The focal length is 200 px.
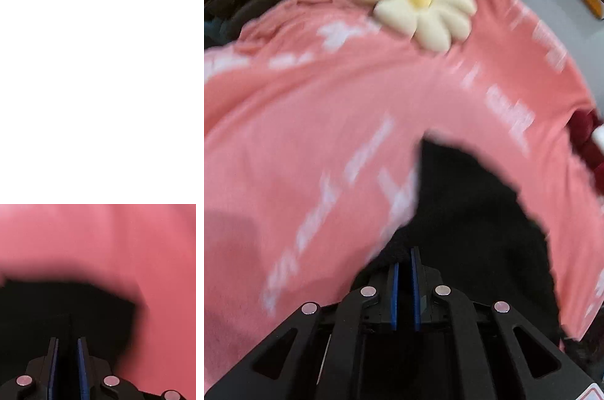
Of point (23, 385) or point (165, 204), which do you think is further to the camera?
point (165, 204)

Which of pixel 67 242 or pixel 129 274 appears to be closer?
pixel 129 274

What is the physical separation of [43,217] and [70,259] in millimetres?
148

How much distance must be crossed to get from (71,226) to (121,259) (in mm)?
116

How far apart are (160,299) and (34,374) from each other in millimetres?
154

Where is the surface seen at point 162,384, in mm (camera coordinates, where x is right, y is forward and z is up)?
(56, 150, -68)

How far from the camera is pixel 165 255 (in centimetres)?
22.9

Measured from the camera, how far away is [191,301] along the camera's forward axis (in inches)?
7.45

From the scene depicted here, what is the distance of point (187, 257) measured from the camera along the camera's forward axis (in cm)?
21.9

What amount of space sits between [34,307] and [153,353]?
0.359 feet

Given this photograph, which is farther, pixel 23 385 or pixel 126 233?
pixel 126 233

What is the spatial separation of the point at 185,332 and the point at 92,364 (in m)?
0.119

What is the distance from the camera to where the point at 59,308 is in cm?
14.7

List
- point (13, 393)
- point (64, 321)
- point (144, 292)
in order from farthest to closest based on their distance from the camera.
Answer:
point (144, 292), point (64, 321), point (13, 393)

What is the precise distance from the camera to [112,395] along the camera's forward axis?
0.235 feet

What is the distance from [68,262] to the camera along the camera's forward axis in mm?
249

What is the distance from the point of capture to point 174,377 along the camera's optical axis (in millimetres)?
151

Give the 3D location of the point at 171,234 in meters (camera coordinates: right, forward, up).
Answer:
(0.101, 0.244, 0.088)

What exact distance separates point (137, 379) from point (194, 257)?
0.516 feet

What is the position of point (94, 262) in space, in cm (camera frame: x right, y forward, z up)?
(-0.4, 24.2, 4.8)

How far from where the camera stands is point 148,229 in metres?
0.260

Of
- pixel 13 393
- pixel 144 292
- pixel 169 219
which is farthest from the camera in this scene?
pixel 169 219

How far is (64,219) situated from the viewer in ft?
1.042
